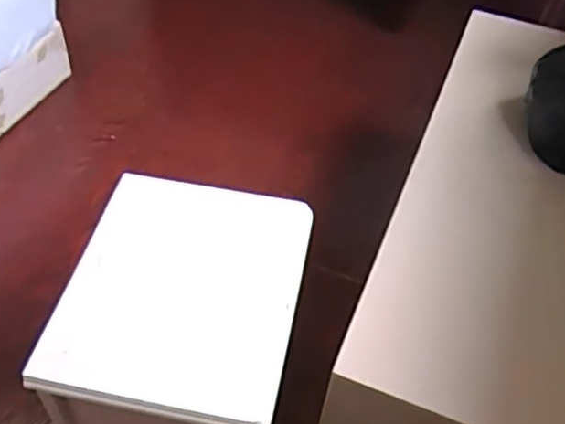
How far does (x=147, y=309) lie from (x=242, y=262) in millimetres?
188

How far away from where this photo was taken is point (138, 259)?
3.713 ft

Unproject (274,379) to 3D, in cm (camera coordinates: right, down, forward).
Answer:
(-1.3, 26.5, 97.9)

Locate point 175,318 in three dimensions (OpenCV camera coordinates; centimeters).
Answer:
(-18.0, 17.9, 103.7)

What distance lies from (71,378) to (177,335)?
0.17 m

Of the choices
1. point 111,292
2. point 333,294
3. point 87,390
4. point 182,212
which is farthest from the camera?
point 333,294

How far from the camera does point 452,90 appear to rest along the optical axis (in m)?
1.44

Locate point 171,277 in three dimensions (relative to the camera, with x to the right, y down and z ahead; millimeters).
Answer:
(-198, 116, 1102)

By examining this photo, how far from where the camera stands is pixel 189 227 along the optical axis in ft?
3.84

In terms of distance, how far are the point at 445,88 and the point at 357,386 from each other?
30.16 inches

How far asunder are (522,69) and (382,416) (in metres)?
0.94

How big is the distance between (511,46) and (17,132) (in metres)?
1.54

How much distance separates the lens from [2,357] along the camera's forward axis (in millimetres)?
1472

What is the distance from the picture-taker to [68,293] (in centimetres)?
105.9

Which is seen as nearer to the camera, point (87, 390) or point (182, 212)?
point (87, 390)

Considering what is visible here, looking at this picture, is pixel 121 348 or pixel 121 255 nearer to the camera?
pixel 121 348

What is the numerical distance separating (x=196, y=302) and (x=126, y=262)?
0.16 meters

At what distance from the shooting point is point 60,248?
1.71 meters

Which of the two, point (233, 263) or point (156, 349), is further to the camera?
point (233, 263)

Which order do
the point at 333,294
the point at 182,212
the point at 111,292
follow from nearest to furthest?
the point at 111,292 < the point at 182,212 < the point at 333,294

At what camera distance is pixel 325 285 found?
1821 millimetres

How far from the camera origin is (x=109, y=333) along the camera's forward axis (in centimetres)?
100.8

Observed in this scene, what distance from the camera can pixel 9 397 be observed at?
1.42 meters
